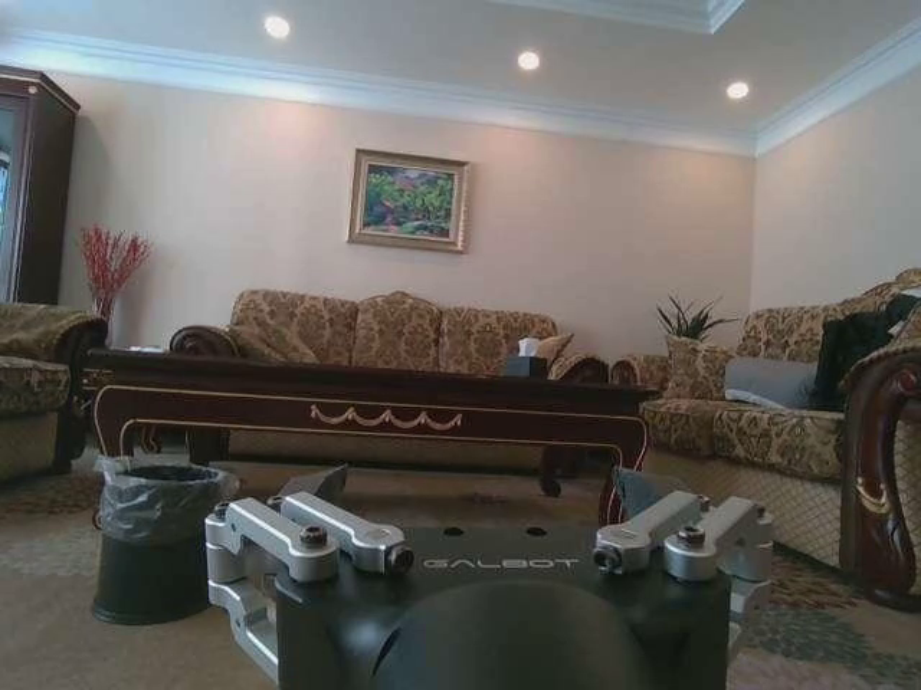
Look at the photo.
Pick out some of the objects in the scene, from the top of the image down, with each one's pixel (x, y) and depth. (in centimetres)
dark wooden cabinet: [38, 118], 321.7 cm
framed painting: [397, 200], 384.5 cm
red decorative branches: [111, 258], 348.8 cm
green potted plant: [679, 319], 385.3 cm
floral cushion: [325, 327], 344.7 cm
floral cushion: [396, 329], 351.1 cm
floral patterned sofa: [396, 329], 351.1 cm
floral cushion: [26, 329], 211.7 cm
floral cushion: [474, 341], 353.5 cm
floral cushion: [279, 345], 296.3 cm
floral patterned sofa: [43, 350], 208.4 cm
black tissue box: [517, 365], 210.4 cm
floral cushion: [697, 367], 261.1 cm
gray pillow: [760, 381], 228.1 cm
floral cushion: [26, 385], 182.2 cm
floral cushion: [679, 426], 222.2 cm
floral cushion: [799, 443], 162.4 cm
floral patterned sofa: [841, 489], 152.9 cm
black trash can: [153, 569], 104.5 cm

